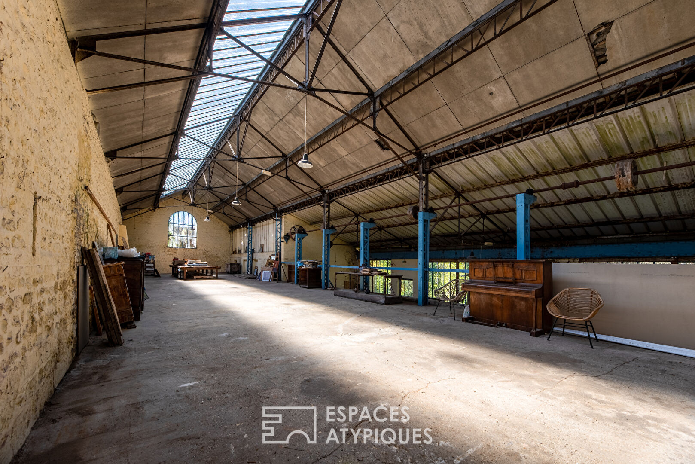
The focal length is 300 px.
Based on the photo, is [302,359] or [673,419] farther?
[302,359]

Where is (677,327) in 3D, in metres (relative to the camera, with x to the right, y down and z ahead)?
(4.70, 1.36, 4.30)

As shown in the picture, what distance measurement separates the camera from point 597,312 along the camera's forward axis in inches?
187

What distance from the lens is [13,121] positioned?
6.50 feet

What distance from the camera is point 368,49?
6.91 meters

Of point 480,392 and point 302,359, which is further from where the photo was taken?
point 302,359

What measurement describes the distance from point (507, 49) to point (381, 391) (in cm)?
627

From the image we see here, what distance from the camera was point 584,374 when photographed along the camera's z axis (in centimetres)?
337

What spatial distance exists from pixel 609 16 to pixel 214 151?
48.0 ft

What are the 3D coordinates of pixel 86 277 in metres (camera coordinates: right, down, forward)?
(-3.74, 0.66, 4.33)

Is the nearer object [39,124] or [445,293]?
[39,124]

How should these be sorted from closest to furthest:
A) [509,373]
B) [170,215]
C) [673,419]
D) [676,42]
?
[673,419] < [509,373] < [676,42] < [170,215]

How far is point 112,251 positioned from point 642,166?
1169 centimetres

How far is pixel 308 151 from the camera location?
448 inches

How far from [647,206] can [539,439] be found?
9.66 meters

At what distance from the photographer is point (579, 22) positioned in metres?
4.92

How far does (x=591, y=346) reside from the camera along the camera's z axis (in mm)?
4383

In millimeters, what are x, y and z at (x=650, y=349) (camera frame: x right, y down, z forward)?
(4389, 1710, 4375)

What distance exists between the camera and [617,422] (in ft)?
7.63

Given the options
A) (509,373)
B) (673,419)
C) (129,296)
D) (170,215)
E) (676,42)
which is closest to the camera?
(673,419)

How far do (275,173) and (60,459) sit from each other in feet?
39.4

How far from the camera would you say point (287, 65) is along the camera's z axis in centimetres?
832

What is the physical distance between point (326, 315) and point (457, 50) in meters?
6.18
